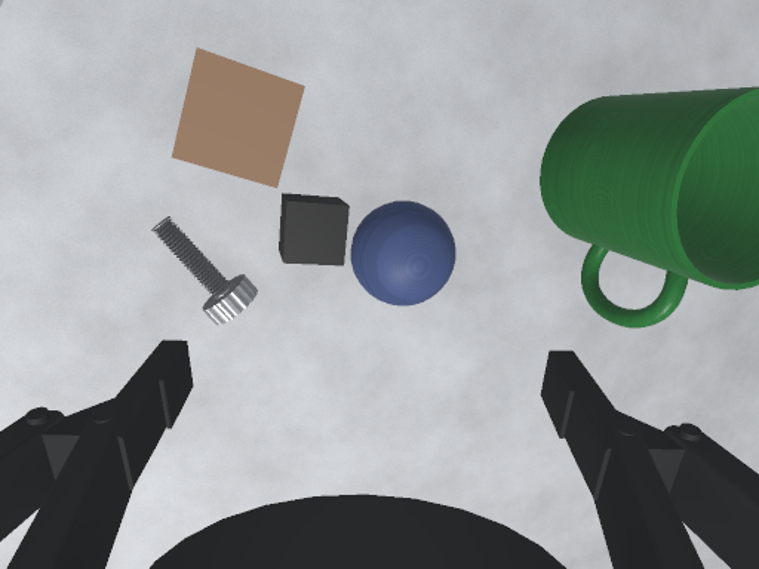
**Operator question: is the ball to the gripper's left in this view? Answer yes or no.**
No.

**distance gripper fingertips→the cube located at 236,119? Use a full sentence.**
The gap from the gripper tips to the cube located at 236,119 is around 13.6 cm.

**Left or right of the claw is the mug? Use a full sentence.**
With the gripper as reference, the mug sits to the right.

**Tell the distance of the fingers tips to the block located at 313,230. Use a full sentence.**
The distance from the fingertips to the block located at 313,230 is 12.6 cm.

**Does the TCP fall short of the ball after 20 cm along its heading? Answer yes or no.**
No.

